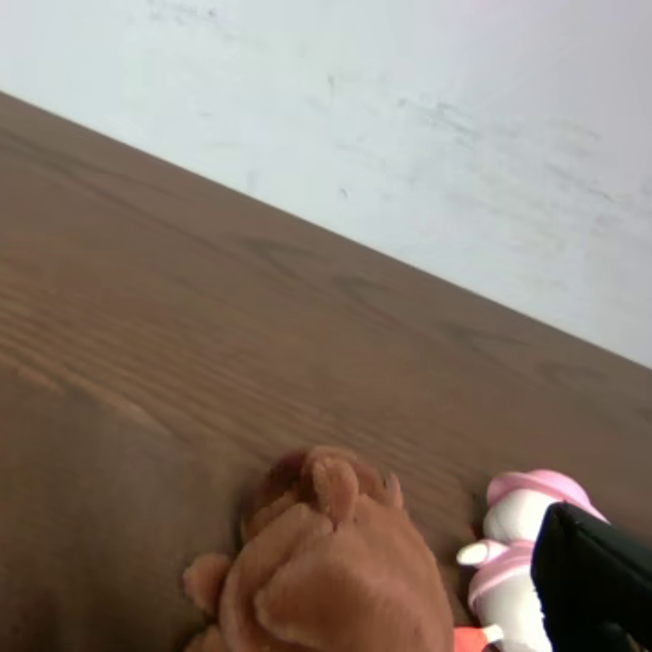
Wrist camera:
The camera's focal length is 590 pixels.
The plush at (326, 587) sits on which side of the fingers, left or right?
Right
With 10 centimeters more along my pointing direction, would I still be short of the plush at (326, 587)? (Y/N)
N
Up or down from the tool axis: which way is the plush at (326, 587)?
Down
